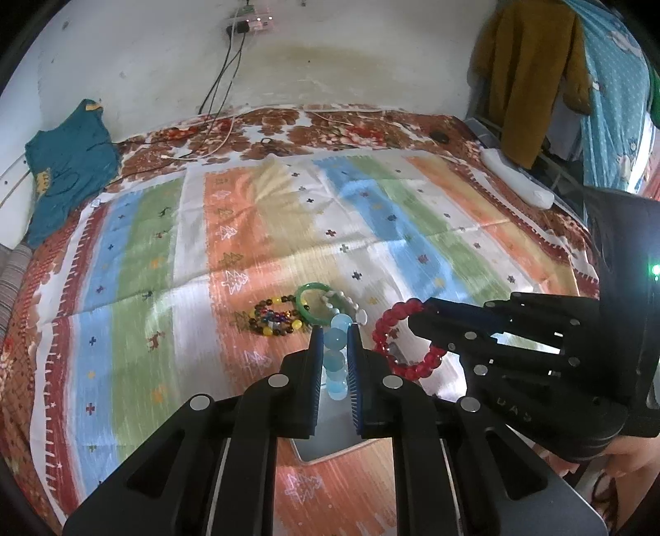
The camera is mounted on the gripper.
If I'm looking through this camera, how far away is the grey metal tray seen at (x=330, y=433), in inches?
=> 9.7
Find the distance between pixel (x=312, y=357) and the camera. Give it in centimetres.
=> 9.4
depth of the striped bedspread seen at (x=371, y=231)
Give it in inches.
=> 19.5
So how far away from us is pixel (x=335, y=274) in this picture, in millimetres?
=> 413
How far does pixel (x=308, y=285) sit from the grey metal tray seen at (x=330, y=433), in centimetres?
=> 21.5
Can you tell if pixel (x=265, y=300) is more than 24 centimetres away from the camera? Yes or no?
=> yes
